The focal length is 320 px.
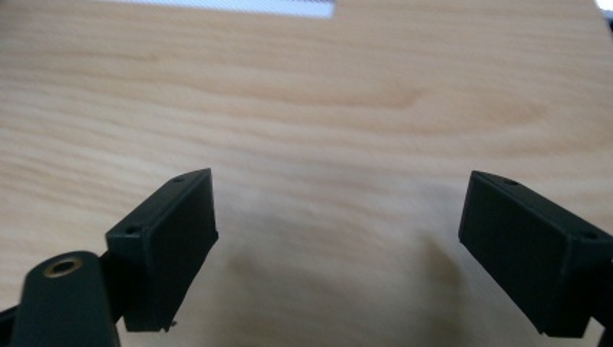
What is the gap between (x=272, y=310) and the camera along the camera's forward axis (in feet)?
0.333

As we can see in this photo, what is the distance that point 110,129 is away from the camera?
0.140m

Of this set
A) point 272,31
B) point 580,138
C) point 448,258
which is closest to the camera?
point 448,258

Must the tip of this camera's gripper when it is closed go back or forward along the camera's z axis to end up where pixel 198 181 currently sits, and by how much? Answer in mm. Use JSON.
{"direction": "back", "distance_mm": 28}

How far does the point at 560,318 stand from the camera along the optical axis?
0.215 feet

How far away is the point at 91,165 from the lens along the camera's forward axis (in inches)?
5.13

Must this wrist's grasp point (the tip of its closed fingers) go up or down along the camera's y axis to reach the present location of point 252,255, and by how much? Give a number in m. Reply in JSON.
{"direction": "down", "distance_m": 0.022}

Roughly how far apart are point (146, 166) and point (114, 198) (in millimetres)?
17

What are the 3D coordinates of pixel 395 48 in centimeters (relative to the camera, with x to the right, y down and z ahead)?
(4.5, -6.3, 15.9)

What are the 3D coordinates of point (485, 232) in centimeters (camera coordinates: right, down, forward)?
(4.8, 1.6, 8.5)

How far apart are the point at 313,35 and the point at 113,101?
10.4cm

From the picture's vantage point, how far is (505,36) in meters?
0.161

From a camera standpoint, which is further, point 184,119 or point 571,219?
point 184,119

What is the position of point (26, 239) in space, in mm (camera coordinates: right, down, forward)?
(-103, 24, 115)

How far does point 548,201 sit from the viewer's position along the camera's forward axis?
7.3cm

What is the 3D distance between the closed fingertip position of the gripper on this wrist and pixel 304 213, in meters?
0.013

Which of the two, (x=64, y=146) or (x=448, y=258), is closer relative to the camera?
(x=448, y=258)

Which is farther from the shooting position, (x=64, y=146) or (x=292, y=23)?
(x=292, y=23)

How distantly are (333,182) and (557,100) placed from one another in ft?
0.358

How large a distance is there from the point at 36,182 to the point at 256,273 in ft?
0.328

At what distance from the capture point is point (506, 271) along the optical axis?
7.8 cm

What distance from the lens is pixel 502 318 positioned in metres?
0.099

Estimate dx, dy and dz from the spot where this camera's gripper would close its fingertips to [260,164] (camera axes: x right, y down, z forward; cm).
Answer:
(-2.7, -1.0, 1.6)

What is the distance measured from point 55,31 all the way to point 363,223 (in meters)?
0.200

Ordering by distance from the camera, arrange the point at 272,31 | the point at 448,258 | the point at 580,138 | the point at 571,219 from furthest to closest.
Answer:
the point at 272,31, the point at 580,138, the point at 448,258, the point at 571,219

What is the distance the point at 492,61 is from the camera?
0.500 ft

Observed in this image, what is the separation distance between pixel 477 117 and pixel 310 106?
0.241 feet
